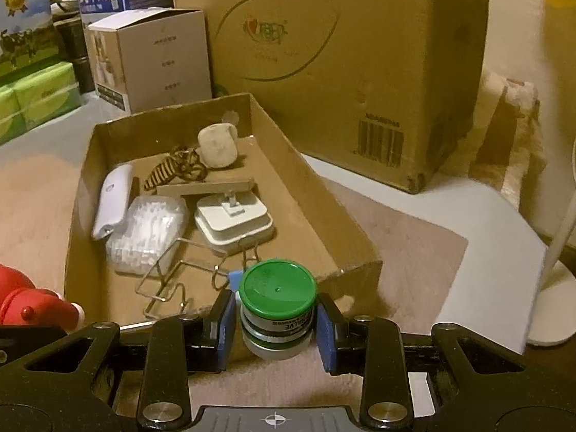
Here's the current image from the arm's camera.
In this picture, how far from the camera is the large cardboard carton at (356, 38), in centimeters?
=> 35.7 centimeters
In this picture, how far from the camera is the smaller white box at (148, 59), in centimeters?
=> 45.3 centimeters
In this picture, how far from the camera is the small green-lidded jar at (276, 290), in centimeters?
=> 12.8 centimeters
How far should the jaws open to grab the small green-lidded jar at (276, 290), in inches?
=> 1.0 inches
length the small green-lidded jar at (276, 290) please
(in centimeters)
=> 3.7 centimeters
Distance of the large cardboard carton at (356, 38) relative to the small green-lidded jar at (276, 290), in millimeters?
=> 315 millimeters
